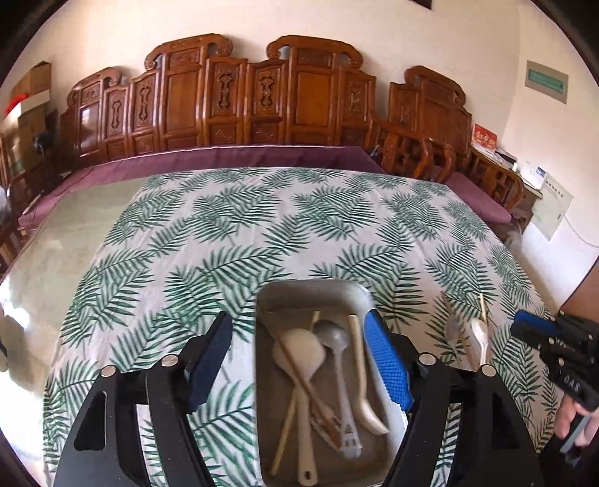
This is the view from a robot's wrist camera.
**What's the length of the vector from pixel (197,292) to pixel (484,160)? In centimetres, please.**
It comes to 167.8 centimetres.

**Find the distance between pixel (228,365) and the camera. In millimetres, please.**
214 millimetres.

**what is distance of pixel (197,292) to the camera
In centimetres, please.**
Its depth is about 27.5 centimetres.

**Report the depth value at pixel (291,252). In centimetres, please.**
34.8 centimetres.

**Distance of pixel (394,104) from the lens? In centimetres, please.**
I'd say 103.7 centimetres.

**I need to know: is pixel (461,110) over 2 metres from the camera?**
No

